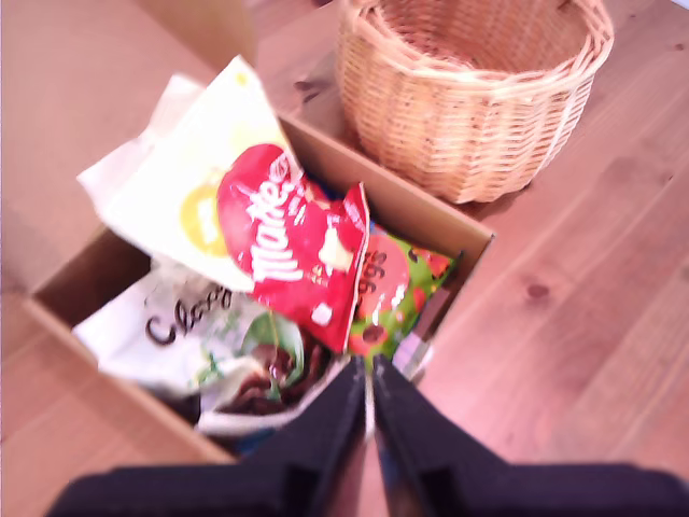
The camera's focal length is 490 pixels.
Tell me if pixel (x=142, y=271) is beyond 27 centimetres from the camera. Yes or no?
yes

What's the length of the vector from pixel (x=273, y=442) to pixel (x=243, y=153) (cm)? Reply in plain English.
Approximately 23.3 centimetres.

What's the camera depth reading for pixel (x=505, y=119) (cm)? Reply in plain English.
It's roughly 31.0 centimetres from the lens.

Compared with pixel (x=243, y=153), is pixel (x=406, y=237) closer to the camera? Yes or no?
no

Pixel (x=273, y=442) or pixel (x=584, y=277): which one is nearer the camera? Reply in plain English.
Pixel (x=273, y=442), by the look of it.

